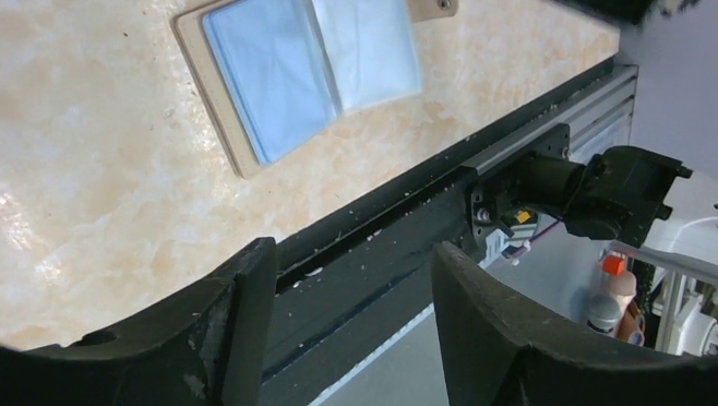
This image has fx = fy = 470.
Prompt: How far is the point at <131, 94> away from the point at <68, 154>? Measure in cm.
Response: It's about 4.4 cm.

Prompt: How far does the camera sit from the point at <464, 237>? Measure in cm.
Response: It's 49.7 cm away.

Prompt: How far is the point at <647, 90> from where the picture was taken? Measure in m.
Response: Close to 0.696 m.

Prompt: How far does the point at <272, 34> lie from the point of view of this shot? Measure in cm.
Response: That's 27.8 cm.

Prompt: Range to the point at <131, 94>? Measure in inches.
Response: Maybe 9.6 in.

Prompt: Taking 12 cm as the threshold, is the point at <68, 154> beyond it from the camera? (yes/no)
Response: yes

